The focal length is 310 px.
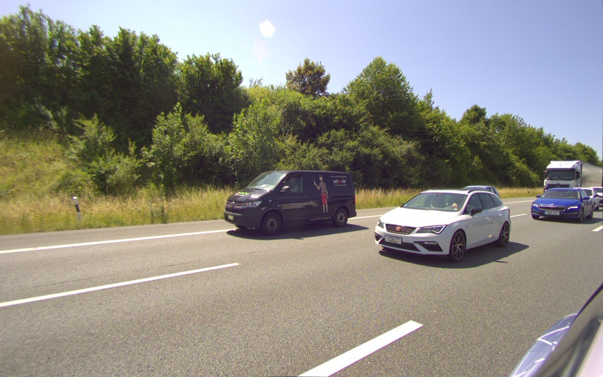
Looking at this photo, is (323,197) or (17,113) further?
(17,113)

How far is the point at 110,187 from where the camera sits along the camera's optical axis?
14490mm

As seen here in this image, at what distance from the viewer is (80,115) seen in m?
18.8

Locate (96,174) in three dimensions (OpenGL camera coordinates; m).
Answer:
(-9.40, 0.45, -14.62)

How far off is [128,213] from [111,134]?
9725 millimetres

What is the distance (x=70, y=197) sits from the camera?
42.3ft

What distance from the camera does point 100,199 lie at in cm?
1392

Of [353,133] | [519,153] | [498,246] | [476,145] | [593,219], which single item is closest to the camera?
[498,246]

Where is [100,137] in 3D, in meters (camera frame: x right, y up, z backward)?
(-10.22, 2.35, -16.18)

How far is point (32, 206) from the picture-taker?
10.1 metres

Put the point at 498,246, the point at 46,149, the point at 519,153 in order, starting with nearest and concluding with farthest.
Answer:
the point at 498,246 < the point at 46,149 < the point at 519,153

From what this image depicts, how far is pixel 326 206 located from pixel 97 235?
6.83 meters

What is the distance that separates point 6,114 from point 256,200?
16.9 metres

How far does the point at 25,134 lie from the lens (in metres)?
16.5

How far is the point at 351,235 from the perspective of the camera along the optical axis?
9173mm

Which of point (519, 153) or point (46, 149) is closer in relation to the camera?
point (46, 149)

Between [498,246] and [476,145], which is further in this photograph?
[476,145]

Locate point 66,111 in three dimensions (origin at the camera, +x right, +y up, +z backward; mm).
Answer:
(-13272, 4082, -17919)

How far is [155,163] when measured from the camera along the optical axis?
1653 cm

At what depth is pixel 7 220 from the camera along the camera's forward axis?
9783 mm

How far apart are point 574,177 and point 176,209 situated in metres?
36.2

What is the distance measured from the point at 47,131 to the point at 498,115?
72.9 meters

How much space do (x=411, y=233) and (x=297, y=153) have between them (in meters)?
17.2
